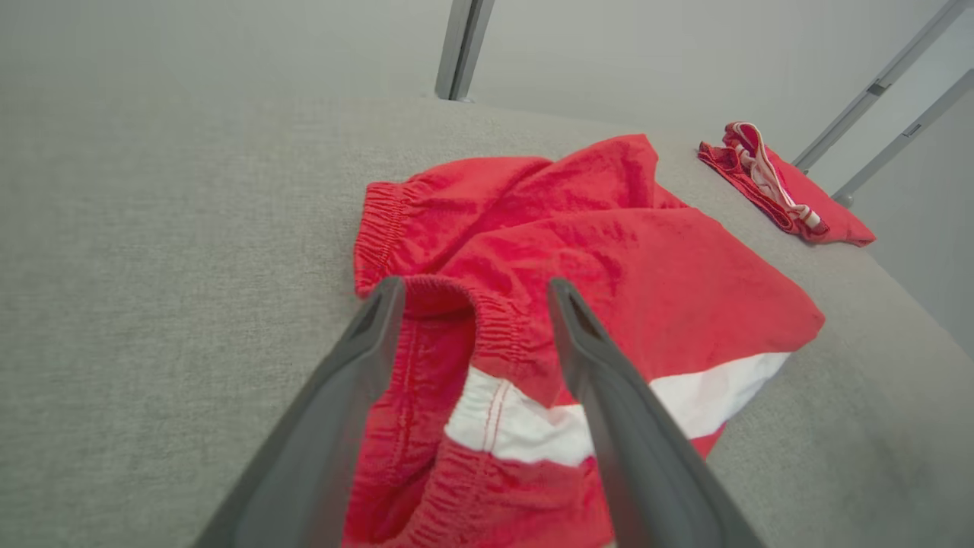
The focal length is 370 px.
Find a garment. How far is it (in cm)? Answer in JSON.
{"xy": [796, 204], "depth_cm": 41.0}
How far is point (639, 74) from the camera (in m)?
0.753
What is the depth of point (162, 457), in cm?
12.7
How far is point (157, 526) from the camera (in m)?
0.115
